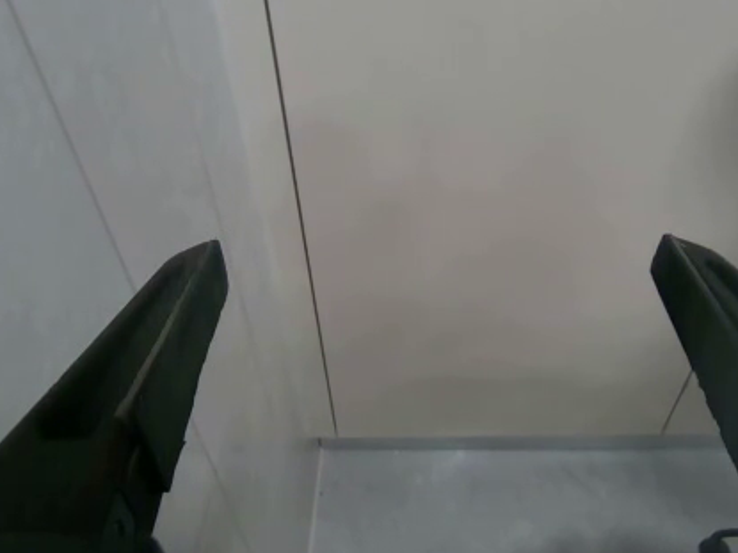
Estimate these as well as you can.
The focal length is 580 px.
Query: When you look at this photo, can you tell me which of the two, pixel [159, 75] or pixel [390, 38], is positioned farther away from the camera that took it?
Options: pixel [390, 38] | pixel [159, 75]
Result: pixel [390, 38]
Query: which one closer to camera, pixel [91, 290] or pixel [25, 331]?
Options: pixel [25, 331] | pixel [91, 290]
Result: pixel [25, 331]
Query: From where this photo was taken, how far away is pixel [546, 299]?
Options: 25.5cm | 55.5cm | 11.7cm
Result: 55.5cm
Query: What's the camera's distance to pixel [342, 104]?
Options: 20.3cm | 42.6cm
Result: 42.6cm
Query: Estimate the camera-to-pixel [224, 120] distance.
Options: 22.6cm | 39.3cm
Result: 39.3cm
